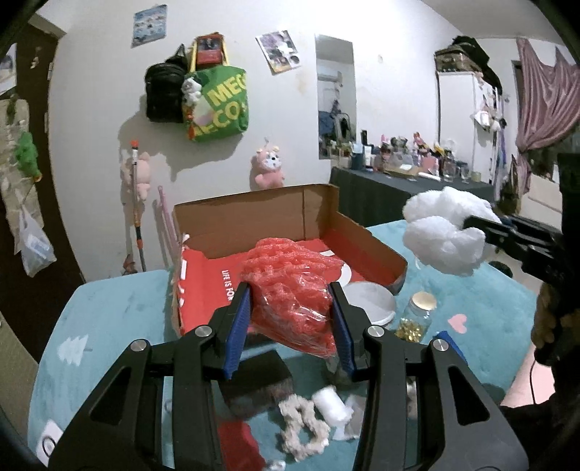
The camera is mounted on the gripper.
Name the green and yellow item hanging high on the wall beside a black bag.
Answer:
It is a tote bag.
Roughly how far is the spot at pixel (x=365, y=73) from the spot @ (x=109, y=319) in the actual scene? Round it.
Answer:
71 in
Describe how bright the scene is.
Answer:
The scene is brightly lit, with pale, well-lit walls.
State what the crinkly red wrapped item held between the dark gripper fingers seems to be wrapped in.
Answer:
It seems to be wrapped in shiny plastic film.
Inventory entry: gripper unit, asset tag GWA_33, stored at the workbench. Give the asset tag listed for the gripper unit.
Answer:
GWA_33
